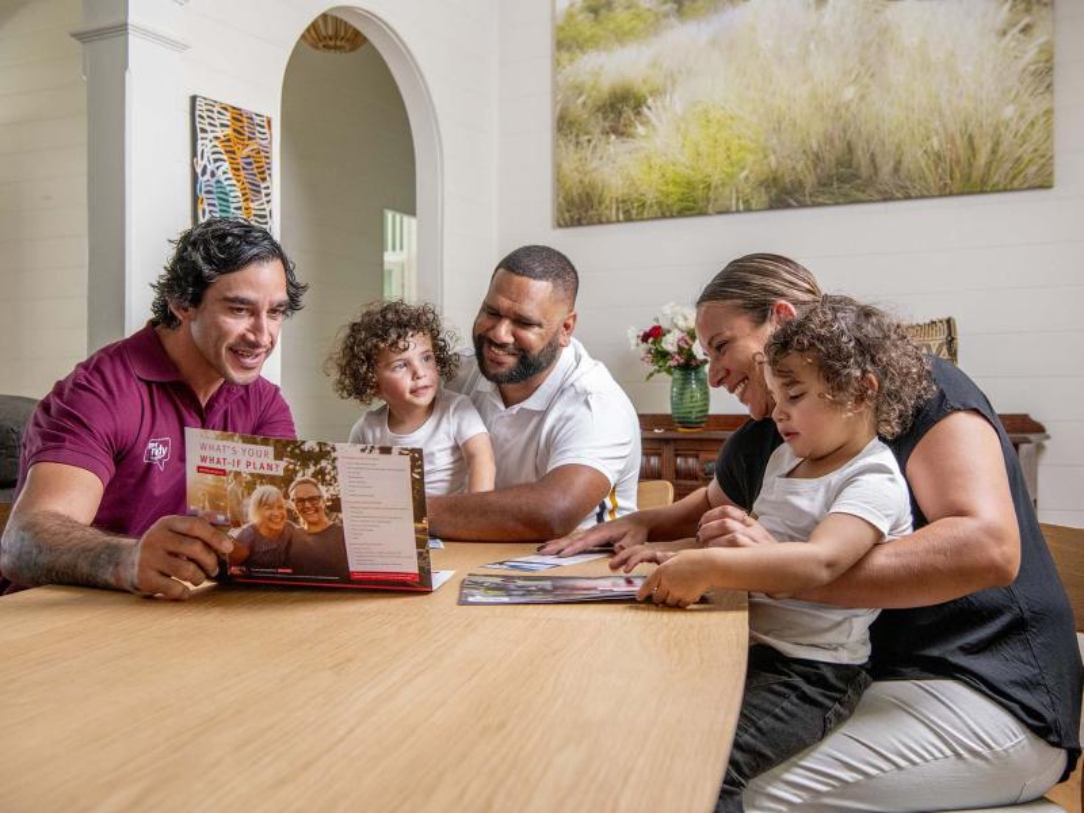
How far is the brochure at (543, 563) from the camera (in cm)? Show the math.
Endpoints: (480, 567), (605, 554)
Real size: about 23.4 cm
Size in pixels = sqrt((605 - 480)^2 + (567 - 554)^2) = 126 px
Focal length: about 970 px
Distance = focal length * real size / size in pixels = 970 * 23.4 / 126 = 180.1 cm
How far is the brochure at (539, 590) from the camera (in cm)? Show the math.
Endpoints: (459, 588), (640, 588)
Real size: about 28.0 cm
Size in pixels = 640 - 459 = 181 px
Distance = focal length * real size / size in pixels = 970 * 28.0 / 181 = 150.1 cm
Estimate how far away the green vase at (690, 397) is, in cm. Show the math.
Endpoints: (690, 368), (690, 428)
Real size: about 27.4 cm
Size in pixels = 428 - 368 = 60 px
Distance = focal length * real size / size in pixels = 970 * 27.4 / 60 = 443.0 cm
